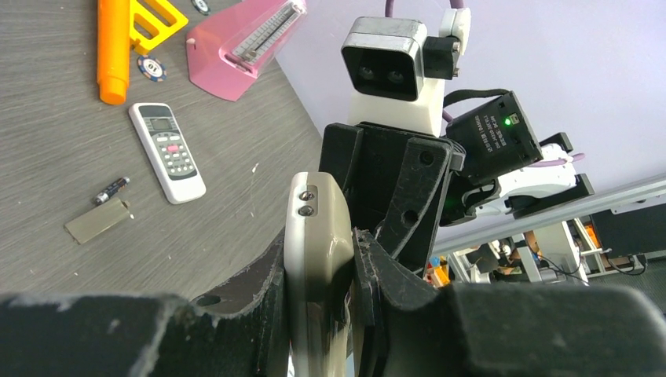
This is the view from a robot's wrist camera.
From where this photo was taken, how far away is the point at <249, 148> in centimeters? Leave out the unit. 58.9
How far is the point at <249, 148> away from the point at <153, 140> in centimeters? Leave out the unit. 19.1
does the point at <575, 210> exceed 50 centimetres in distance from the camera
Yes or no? yes
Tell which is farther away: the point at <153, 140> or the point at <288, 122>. point at <288, 122>
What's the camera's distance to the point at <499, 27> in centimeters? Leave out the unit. 66.6
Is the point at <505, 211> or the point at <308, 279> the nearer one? point at <308, 279>
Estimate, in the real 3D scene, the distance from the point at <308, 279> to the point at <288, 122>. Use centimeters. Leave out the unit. 66.2
